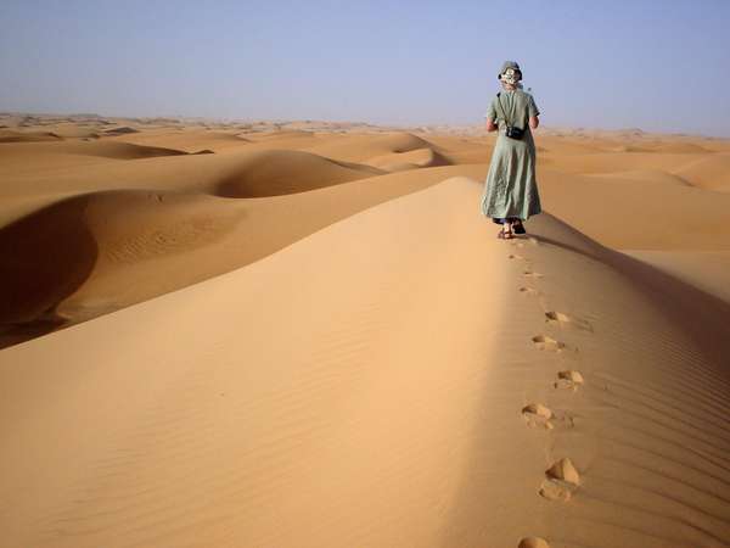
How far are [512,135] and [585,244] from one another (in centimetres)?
265

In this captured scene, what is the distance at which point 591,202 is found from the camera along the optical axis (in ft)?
53.6

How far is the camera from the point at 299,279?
6.21 metres

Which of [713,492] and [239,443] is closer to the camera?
[713,492]

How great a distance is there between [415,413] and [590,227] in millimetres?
13786

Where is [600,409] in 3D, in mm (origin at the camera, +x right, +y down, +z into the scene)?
(1294, 746, 2605)

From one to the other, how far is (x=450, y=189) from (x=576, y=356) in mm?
7202

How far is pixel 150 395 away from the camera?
175 inches

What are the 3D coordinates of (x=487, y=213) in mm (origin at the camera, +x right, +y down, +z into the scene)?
(1410, -694, 5465)

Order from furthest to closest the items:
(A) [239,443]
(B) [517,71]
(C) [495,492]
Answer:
(B) [517,71]
(A) [239,443]
(C) [495,492]

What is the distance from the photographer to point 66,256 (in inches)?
489

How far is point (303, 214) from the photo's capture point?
14.8 meters

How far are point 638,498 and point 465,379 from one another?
3.58ft

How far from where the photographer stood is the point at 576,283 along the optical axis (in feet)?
14.7

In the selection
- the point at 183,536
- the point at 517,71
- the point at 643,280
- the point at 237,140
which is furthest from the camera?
the point at 237,140

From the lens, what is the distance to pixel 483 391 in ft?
9.09

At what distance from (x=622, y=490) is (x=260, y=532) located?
5.83ft

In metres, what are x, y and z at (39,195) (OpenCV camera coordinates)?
(-10.51, -2.54, 15.31)

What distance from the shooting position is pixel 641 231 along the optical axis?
14336 millimetres

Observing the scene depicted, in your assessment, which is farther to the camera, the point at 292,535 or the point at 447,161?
the point at 447,161

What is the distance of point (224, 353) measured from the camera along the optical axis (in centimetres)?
479

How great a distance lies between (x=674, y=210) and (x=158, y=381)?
16804mm
